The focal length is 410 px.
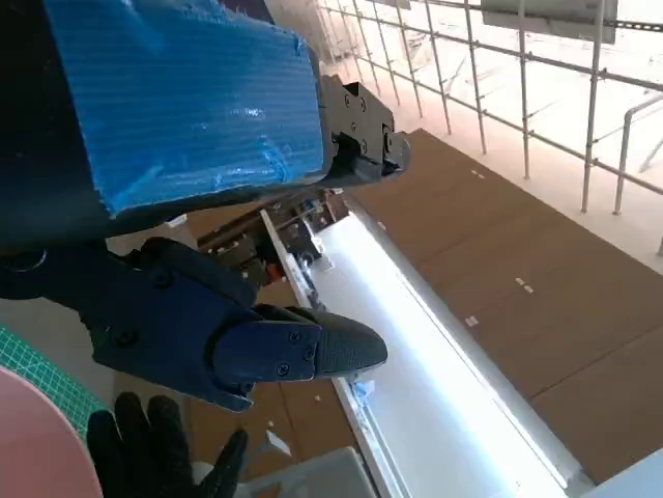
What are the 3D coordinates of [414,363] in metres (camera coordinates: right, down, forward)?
(0.501, 0.663, 2.404)

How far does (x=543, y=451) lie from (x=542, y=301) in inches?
28.60

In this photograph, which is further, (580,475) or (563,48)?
(563,48)

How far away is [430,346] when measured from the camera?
2.451m

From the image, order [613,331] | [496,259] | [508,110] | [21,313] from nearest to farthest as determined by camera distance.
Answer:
[21,313]
[613,331]
[496,259]
[508,110]

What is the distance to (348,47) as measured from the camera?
5063mm

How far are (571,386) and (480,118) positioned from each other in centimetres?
247.4

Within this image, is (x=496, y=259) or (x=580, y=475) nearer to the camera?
(x=580, y=475)

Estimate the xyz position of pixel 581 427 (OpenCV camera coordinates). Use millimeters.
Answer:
(1021, 715, 1632)

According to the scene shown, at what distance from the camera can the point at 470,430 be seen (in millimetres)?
2039

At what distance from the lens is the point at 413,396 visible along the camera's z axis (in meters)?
2.261

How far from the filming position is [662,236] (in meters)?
2.336

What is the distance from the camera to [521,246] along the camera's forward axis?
2377mm

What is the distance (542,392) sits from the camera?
5.836ft

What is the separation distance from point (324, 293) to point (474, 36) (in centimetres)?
242.3

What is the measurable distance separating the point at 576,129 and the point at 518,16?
0.882 meters

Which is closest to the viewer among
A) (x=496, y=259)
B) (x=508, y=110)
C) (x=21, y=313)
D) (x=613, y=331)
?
(x=21, y=313)

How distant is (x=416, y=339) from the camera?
2.512m

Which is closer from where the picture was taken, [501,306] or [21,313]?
[21,313]

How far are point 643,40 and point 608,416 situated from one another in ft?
6.523

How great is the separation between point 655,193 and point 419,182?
4.937 feet

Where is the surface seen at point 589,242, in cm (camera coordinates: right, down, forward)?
(143.3, -5.1, 222.3)

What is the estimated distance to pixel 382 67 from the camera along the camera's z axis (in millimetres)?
4684
